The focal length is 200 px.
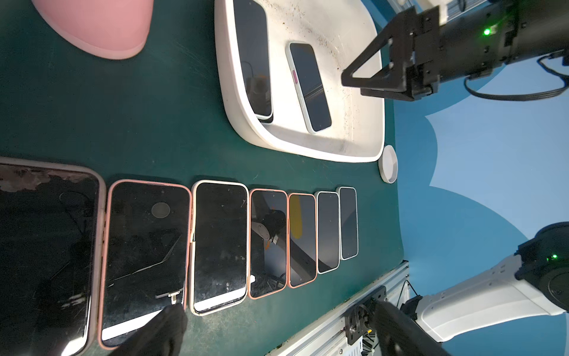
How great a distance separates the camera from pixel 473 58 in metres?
0.19

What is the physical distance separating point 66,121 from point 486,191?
33.02 inches

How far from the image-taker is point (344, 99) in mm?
455

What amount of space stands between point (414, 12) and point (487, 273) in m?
0.36

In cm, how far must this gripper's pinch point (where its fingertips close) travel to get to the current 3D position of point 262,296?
22.1

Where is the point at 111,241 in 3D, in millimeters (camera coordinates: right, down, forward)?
(-158, 45, 186)

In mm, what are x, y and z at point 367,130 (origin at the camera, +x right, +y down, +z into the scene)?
(186, -118, 427)

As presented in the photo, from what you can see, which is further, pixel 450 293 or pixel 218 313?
pixel 450 293

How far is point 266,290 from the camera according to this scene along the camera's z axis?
299 millimetres

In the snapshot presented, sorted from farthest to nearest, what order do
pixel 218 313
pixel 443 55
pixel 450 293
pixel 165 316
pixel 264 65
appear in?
pixel 450 293
pixel 264 65
pixel 218 313
pixel 443 55
pixel 165 316

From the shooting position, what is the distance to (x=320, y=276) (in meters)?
0.39

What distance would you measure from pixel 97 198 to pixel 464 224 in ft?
2.67

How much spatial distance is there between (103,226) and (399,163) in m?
0.76

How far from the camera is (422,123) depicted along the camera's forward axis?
63.0cm

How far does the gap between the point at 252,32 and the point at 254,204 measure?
22.4 cm

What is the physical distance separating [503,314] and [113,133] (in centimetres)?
53.3

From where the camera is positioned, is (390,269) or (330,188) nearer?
(330,188)

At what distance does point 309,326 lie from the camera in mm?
371

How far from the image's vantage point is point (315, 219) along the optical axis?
1.241 ft

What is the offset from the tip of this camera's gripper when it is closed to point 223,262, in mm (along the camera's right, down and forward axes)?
(-74, 37, 159)

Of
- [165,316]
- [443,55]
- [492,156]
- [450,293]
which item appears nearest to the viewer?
[165,316]

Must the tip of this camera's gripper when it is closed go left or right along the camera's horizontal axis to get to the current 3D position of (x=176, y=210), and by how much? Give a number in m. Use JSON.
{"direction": "left", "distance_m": 0.116}

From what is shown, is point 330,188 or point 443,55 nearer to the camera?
point 443,55

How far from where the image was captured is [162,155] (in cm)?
22.0

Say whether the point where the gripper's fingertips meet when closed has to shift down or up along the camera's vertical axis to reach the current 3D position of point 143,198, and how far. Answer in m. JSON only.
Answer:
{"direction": "up", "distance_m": 0.042}

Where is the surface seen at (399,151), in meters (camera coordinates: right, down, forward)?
(0.402, -0.119, 0.678)

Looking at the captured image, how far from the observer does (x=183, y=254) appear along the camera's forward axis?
22.5 cm
